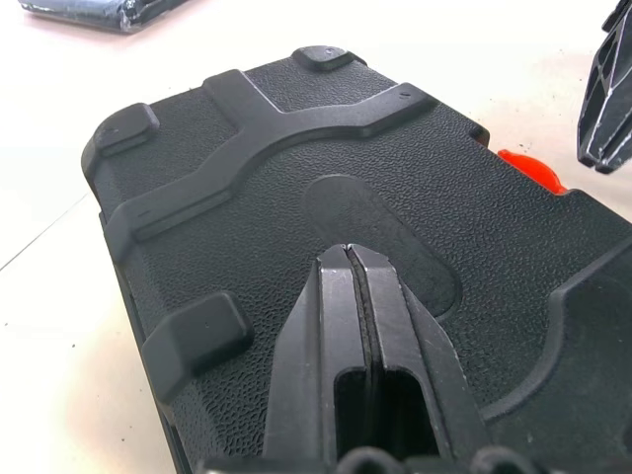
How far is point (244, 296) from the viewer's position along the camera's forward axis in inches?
4.43

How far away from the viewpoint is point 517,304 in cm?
10.5

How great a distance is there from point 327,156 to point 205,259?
0.059m

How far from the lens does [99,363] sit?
151 mm

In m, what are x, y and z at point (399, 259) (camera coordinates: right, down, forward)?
(0.025, 0.006, 0.118)

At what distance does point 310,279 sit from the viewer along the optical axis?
0.270ft

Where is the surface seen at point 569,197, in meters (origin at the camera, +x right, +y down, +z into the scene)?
(0.083, -0.014, 0.126)

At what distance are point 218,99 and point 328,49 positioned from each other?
0.059m

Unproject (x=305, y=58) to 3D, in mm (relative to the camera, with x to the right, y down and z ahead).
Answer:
(-5, -84, 182)

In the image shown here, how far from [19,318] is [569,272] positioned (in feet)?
0.693

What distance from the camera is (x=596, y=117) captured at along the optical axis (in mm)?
110

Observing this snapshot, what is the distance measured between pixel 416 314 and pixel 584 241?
7.9 centimetres

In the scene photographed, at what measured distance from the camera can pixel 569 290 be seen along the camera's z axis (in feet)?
0.343

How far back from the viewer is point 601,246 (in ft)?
0.372

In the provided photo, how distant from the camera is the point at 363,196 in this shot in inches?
5.31

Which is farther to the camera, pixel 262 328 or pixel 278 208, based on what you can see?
pixel 278 208

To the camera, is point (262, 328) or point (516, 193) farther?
point (516, 193)

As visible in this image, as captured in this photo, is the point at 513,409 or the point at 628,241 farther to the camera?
the point at 628,241

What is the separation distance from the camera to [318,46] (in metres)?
0.189

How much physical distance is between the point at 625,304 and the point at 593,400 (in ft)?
0.096

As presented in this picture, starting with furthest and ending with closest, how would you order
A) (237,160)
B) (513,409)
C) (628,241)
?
(237,160) > (628,241) > (513,409)

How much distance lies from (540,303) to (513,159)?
6.7 centimetres

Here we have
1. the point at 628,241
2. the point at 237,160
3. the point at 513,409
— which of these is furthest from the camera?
the point at 237,160
